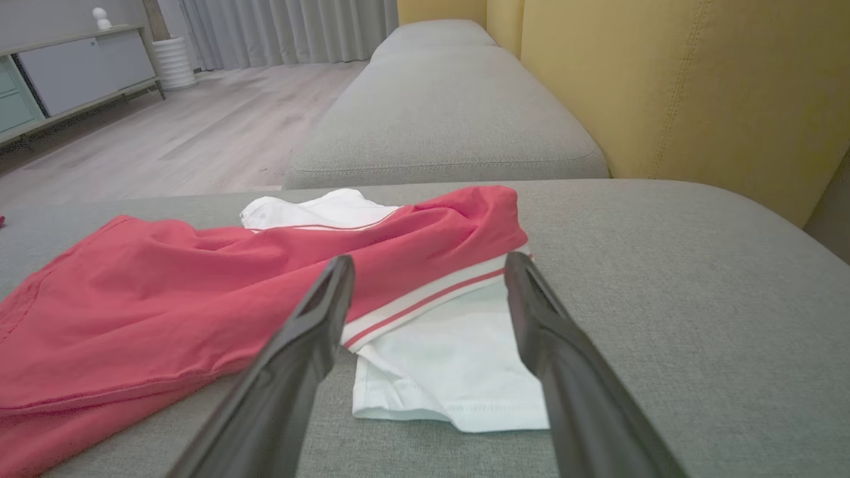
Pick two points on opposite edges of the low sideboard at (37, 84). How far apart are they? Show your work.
Real size ~ 37.1 cm
Edges: (25, 47), (50, 124)
Size in pixels = sqrt((50 - 25)**2 + (124 - 47)**2) = 81 px
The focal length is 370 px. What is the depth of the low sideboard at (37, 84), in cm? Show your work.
Distance = focal length * real size / size in pixels = 370 * 37.1 / 81 = 169.5 cm
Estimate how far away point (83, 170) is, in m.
1.61
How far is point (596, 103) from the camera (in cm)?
69.7
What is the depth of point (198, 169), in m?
1.52
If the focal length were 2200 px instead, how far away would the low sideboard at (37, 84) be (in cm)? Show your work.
Distance = focal length * real size / size in pixels = 2200 * 37.1 / 81 = 1007.7 cm
